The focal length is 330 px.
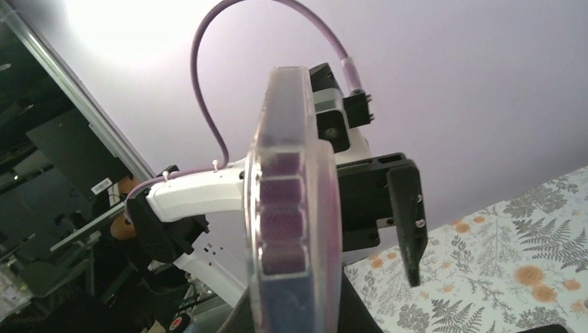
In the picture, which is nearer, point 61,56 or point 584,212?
point 584,212

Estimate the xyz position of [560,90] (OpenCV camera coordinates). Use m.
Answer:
(0.547, -0.156, 0.654)

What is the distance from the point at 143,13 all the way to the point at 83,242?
10.914 ft

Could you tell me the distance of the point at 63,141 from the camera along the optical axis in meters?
0.859

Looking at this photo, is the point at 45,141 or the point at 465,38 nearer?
the point at 465,38

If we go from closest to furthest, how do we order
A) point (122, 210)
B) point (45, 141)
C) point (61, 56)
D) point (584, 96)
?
point (584, 96) < point (61, 56) < point (45, 141) < point (122, 210)

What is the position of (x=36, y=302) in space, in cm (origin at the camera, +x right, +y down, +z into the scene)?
(-203.0, 107.1, 256.5)

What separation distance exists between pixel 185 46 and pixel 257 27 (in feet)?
0.533

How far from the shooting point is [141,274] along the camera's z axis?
5.067 ft

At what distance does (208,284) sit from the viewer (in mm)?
519

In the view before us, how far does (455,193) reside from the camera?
2.513ft

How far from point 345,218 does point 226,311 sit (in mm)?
794

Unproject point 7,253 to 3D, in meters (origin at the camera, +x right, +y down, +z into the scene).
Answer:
(-2.446, 0.745, 2.774)

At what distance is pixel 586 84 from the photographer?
64.3cm

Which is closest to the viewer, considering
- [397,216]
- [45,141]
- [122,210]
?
[397,216]

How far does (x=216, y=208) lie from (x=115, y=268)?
3582mm

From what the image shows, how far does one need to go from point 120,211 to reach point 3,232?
288.7 centimetres

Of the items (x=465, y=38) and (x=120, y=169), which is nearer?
(x=465, y=38)

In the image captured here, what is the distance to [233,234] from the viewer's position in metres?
0.884

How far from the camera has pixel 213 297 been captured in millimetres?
1024

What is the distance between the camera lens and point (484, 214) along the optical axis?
0.695 metres

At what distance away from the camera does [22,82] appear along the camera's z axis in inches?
134.61

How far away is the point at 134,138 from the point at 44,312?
270.3cm
